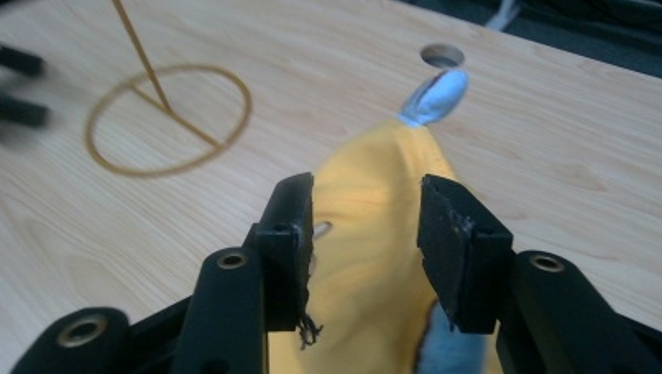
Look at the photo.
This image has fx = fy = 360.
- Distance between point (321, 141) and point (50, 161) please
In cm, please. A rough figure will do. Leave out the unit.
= 25
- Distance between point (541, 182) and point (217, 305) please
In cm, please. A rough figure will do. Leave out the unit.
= 31
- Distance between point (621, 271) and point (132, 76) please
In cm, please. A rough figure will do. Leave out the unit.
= 49
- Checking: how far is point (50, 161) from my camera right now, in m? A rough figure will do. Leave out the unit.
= 0.32
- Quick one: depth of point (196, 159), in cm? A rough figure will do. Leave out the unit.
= 32
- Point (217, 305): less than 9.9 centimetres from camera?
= Yes.
